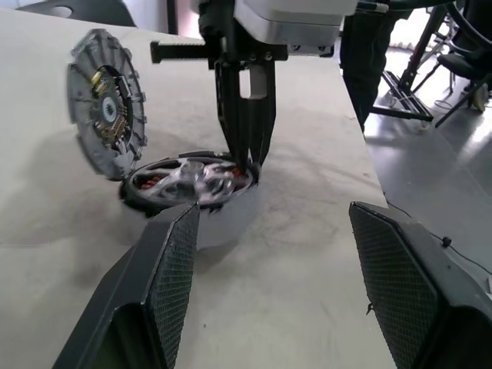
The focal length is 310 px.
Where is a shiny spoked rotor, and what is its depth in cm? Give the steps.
Pixel: (209, 181)
Endpoints: (128, 178), (253, 183)
Size in the image = sqrt((253 - 128)^2 + (183 - 178)^2) = 125 px
Actual size: about 8.1 cm
Depth = focal length * actual size / size in the image = 310 * 8.1 / 125 = 20.1 cm
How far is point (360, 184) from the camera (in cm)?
29.5
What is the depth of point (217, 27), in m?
0.17
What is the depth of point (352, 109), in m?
0.43
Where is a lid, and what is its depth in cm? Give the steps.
Pixel: (106, 98)
Endpoints: (104, 30), (109, 179)
Size in the image = sqrt((109 - 104)^2 + (179 - 30)^2) = 149 px
Actual size: about 8.4 cm
Depth = focal length * actual size / size in the image = 310 * 8.4 / 149 = 17.5 cm
